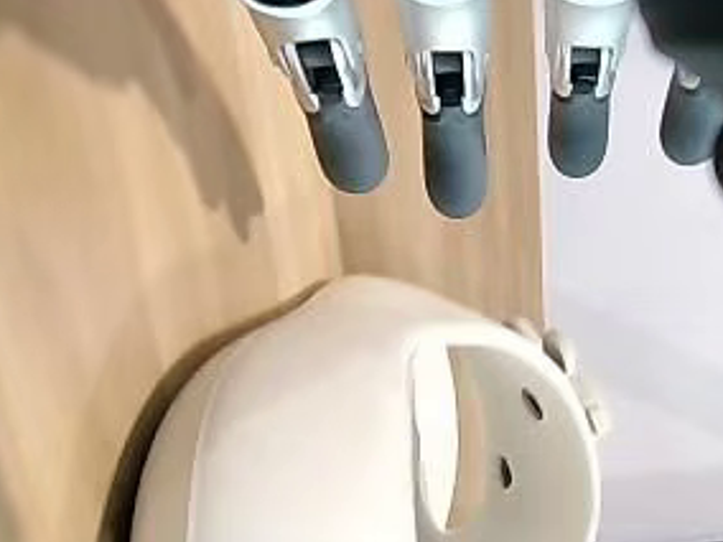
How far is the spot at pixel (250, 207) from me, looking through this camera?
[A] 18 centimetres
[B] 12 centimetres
A
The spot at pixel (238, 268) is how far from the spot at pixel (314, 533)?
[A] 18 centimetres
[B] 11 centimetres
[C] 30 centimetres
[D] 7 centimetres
D
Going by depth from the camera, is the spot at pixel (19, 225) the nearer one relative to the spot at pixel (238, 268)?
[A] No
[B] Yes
B
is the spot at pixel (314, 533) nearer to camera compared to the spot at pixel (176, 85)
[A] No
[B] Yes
B
